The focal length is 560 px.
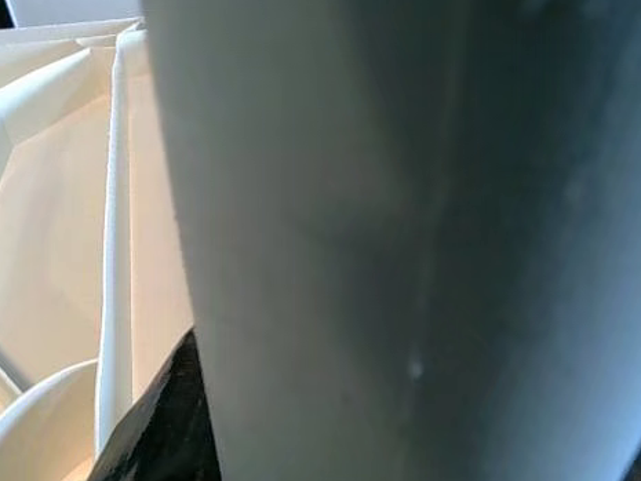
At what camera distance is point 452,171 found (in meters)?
0.03

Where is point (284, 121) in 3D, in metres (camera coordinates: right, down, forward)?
(-0.002, -0.008, 0.037)

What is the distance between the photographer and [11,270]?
191 millimetres

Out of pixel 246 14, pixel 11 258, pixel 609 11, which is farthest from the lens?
pixel 11 258

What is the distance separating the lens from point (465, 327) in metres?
0.04

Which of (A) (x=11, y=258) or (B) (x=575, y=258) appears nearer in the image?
(B) (x=575, y=258)

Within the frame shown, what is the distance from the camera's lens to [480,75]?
0.101 feet

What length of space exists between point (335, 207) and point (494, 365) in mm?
16

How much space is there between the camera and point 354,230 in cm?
3.7

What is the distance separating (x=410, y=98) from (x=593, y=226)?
0.01 metres

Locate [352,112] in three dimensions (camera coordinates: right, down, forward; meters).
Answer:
(0.002, -0.008, 0.034)

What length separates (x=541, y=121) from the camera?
3.1cm

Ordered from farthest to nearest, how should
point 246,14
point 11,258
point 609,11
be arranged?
point 11,258 > point 246,14 > point 609,11

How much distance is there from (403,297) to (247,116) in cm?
1.7

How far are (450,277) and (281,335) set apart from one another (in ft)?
0.05

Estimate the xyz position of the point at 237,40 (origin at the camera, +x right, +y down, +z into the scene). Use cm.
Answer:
(-0.7, -1.6, 4.4)

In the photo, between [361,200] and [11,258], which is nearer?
[361,200]

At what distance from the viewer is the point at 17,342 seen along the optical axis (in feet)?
0.52

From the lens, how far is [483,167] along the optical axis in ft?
0.11

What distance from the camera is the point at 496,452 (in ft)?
0.14
